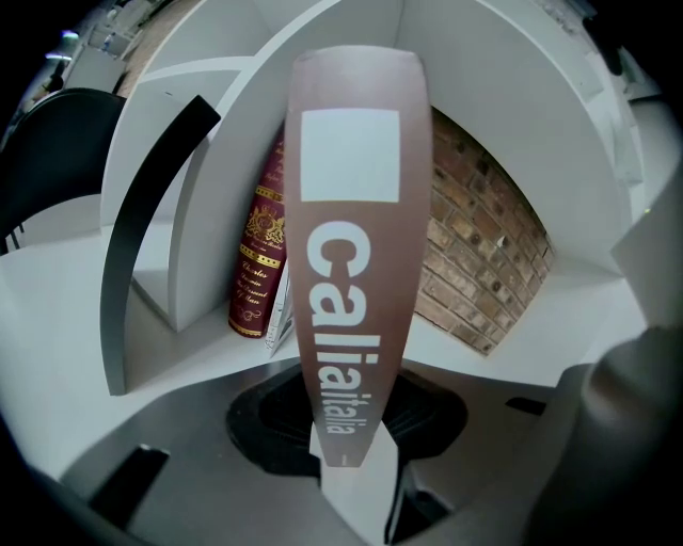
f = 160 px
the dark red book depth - 5.9 inches
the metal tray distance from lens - metal tray not visible
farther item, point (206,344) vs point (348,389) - point (206,344)
